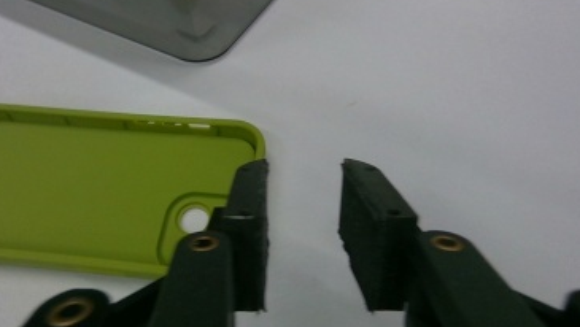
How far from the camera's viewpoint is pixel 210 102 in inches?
7.43

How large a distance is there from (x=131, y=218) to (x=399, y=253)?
0.12 m

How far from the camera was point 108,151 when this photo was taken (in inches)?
6.62

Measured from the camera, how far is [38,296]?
13.1 centimetres

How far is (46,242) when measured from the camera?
0.467ft

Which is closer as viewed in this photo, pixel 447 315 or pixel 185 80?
pixel 447 315

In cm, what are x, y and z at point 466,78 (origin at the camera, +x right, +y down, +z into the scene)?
(10.3, -5.0, 20.6)

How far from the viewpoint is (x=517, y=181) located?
0.17m

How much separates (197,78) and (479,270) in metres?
0.17

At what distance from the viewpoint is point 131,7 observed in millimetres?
190

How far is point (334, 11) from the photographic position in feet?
0.77

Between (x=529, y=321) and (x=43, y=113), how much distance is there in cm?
21.0

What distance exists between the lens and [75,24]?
8.66 inches

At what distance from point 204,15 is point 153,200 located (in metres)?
0.11

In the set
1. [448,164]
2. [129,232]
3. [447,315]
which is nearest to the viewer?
[447,315]

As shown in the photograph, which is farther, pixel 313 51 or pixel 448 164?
pixel 313 51

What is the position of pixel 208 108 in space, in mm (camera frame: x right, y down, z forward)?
(-44, -30, 186)

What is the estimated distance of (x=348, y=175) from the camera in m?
0.10

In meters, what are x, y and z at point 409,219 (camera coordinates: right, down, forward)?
(0.025, 0.012, 0.074)

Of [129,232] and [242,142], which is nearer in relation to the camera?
[129,232]

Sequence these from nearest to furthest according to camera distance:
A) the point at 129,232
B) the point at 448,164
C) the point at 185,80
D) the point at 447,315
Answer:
the point at 447,315
the point at 129,232
the point at 448,164
the point at 185,80

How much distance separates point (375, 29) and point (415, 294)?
0.20 meters

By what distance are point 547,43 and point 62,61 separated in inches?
11.89
